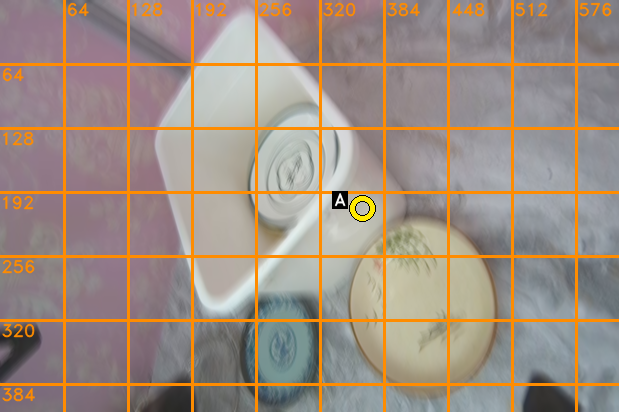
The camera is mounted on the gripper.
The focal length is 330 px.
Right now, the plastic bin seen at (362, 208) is 0.270 meters from the gripper tips.
